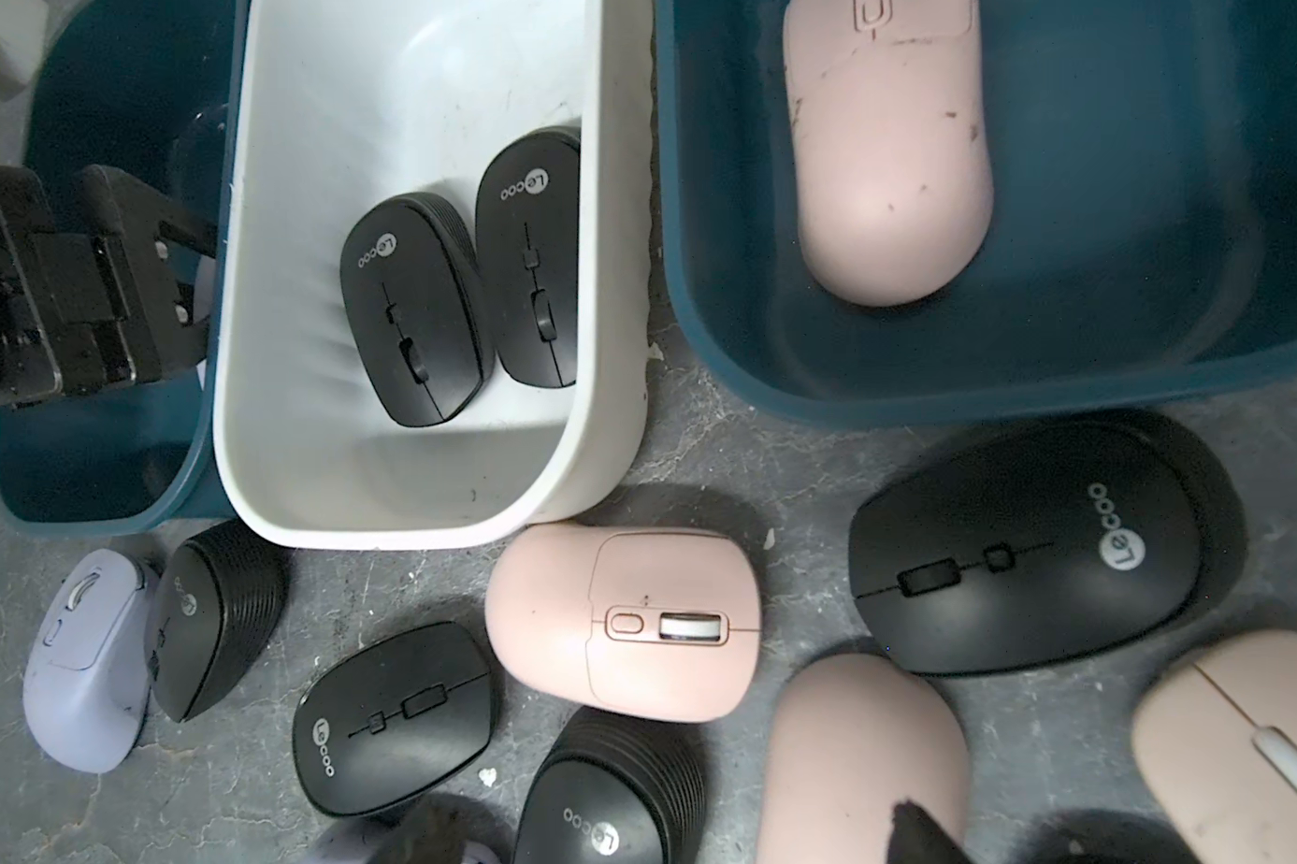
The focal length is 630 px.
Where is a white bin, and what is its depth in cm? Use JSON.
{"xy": [440, 33], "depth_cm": 29.1}
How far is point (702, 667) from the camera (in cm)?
19.7
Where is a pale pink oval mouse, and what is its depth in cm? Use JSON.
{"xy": [883, 17], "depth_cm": 18.5}
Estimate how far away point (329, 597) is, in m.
0.29
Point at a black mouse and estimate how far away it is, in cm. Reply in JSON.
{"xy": [1070, 535], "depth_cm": 16.0}
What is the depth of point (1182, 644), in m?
0.17
